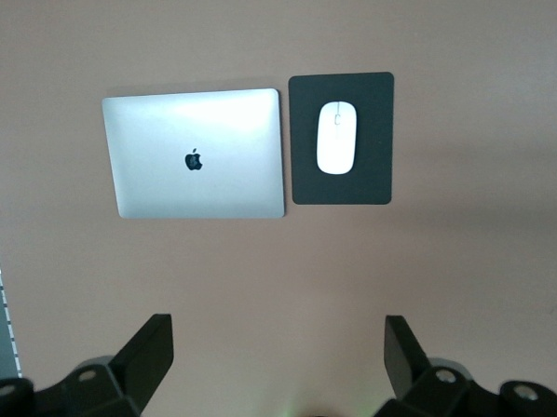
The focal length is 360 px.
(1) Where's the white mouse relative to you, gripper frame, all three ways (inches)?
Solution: right: 2.5 in; up: 4.7 in; forward: 16.0 in
